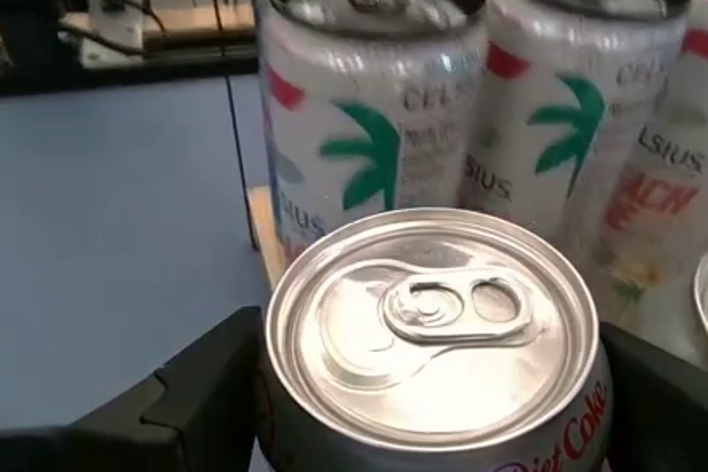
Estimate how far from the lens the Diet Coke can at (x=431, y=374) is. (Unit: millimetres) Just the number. 79
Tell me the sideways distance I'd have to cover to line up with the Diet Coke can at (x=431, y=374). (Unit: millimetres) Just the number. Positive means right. -3
